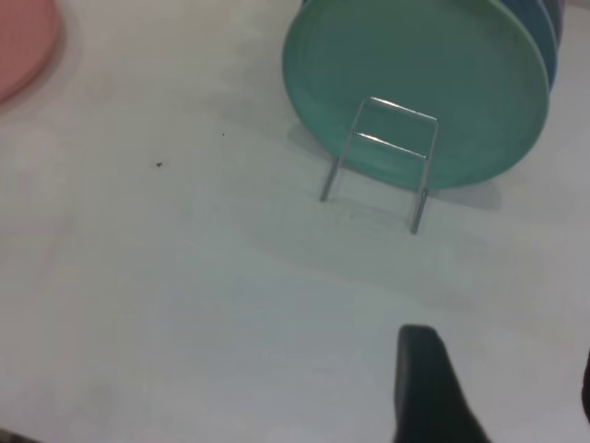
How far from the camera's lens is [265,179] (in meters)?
0.509

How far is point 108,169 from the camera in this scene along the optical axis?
0.510 meters

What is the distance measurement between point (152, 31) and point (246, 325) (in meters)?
0.334

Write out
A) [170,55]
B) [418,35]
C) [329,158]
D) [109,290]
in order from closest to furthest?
[418,35]
[109,290]
[329,158]
[170,55]

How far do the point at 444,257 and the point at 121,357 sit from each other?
27.5cm

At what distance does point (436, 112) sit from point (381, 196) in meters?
0.091

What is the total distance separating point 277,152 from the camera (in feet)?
1.716

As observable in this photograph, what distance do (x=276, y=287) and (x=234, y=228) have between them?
0.065 m

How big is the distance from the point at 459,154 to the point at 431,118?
3.8 centimetres

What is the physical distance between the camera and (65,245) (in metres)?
0.475

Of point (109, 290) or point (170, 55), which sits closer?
point (109, 290)

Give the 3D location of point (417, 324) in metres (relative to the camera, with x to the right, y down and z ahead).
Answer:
(0.101, 0.078, 0.449)

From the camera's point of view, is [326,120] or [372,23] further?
[326,120]

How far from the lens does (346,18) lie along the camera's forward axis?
418mm

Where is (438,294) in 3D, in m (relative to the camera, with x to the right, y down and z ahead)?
(0.122, 0.056, 0.462)

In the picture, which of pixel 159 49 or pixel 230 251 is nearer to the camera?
pixel 230 251

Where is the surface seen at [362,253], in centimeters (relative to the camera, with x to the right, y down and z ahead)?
(6.2, 2.3, 47.7)

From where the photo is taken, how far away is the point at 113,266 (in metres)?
0.467

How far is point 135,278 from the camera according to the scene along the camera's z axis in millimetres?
463

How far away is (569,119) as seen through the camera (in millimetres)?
548

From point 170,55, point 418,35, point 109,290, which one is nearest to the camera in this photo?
point 418,35

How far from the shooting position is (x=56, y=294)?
454 mm

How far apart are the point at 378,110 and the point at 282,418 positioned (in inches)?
10.17
